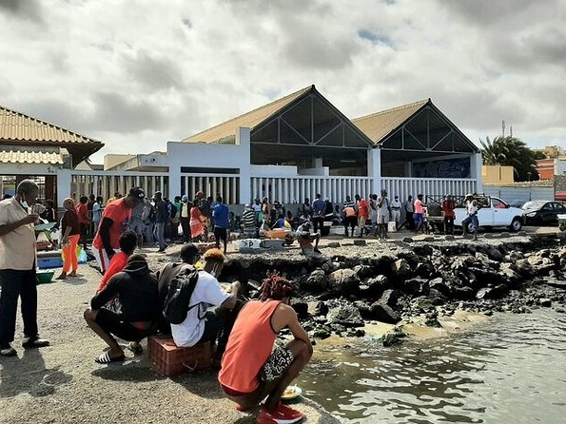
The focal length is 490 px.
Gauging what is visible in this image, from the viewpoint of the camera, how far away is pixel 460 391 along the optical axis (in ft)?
21.3

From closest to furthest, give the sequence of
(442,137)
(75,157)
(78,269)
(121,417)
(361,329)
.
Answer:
(121,417) < (361,329) < (78,269) < (75,157) < (442,137)

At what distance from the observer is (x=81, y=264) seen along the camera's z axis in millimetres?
12828

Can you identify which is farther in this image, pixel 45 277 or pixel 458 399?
pixel 45 277

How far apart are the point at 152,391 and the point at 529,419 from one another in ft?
13.9

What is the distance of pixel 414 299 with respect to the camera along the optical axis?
1243 centimetres

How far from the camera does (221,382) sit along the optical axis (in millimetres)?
3998

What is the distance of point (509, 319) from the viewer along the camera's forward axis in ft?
35.7

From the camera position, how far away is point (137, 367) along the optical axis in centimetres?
530

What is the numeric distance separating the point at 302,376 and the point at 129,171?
1582cm

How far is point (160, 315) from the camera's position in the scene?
541cm

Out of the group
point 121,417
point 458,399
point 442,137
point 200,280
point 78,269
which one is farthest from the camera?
point 442,137

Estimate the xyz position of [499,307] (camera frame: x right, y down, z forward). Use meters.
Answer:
(5.39, 2.37, 12.02)

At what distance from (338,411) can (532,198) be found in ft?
103

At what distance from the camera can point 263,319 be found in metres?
3.93

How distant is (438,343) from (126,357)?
5756 mm

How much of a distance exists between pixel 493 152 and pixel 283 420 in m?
48.9

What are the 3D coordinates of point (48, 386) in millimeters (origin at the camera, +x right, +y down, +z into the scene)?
(-2258, 1679, 4749)

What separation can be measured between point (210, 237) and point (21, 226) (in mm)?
12707

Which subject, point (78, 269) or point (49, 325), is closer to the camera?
point (49, 325)

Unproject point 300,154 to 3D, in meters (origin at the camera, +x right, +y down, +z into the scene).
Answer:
(1.01, -3.36, 28.47)

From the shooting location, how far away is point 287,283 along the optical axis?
4.23m
